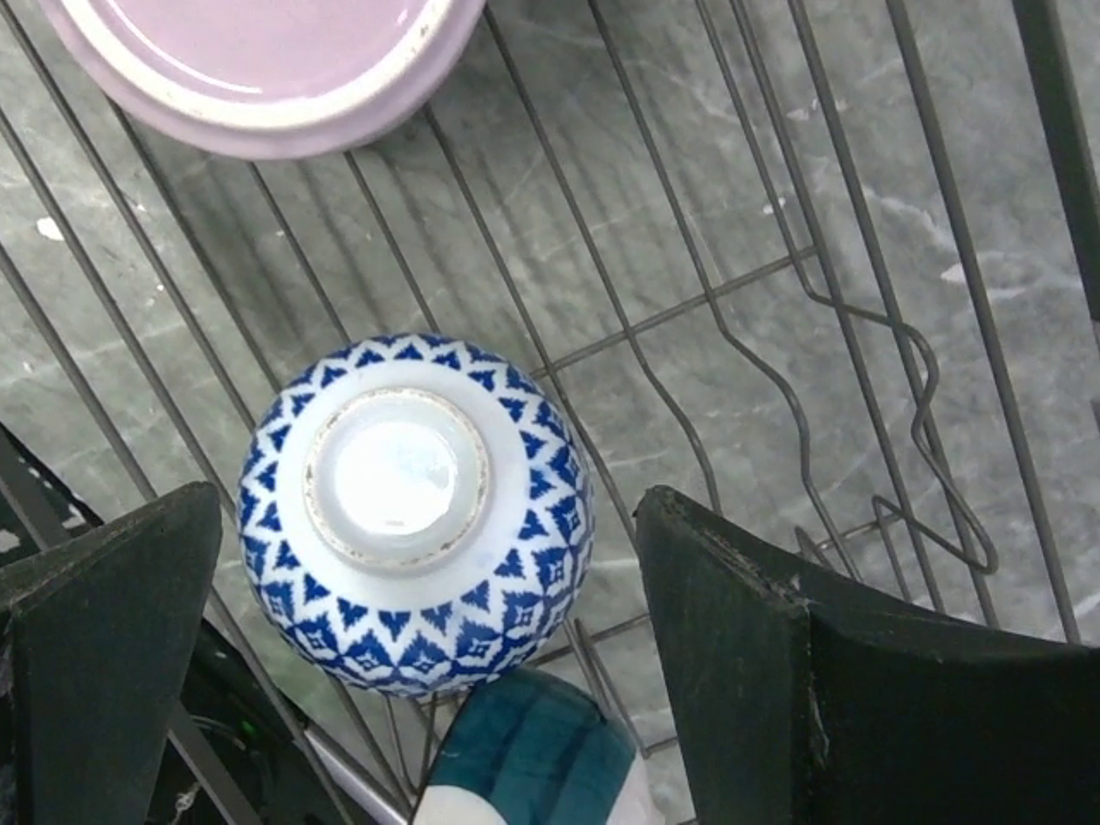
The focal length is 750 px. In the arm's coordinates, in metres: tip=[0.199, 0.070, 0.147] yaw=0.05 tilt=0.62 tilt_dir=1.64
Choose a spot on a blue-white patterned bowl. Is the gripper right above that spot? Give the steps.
Blue-white patterned bowl: pixel (418, 494)
Where the gripper would land: (436, 436)
Error right in the image ≈ -0.005 m
Error up in the image ≈ -0.013 m
Image right, in the arm's axes = (cos(yaw), sin(yaw)) = (cos(0.05), sin(0.05)) = (0.999, 0.050)
Image up, in the arm's axes = (-sin(yaw), cos(yaw)) = (-0.050, 0.999)
Move = error right × image right + error up × image up = -0.005 × (0.999, 0.050) + (-0.013) × (-0.050, 0.999) = (-0.004, -0.013) m
Goal = tip + move = (0.199, 0.070) + (-0.004, -0.013) = (0.195, 0.057) m
Length of the move = √((-0.004)² + (-0.013)²) = 0.014 m
Lined up (within 0.02 m)? 0.014 < 0.02, so yes
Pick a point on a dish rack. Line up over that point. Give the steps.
Dish rack: pixel (889, 523)
Where the gripper would land: (436, 436)
Error right in the image ≈ 0.178 m
Error up in the image ≈ -0.064 m
Image right, in the arm's axes = (cos(yaw), sin(yaw)) = (cos(0.05), sin(0.05)) = (0.999, 0.050)
Image up, in the arm's axes = (-sin(yaw), cos(yaw)) = (-0.050, 0.999)
Move = error right × image right + error up × image up = 0.178 × (0.999, 0.050) + (-0.064) × (-0.050, 0.999) = (0.181, -0.055) m
Goal = tip + move = (0.199, 0.070) + (0.181, -0.055) = (0.380, 0.015) m
Length of the move = √(0.181² + (-0.055)²) = 0.189 m
Lined up already (within 0.02 m)? 0.189 ≥ 0.02, so no
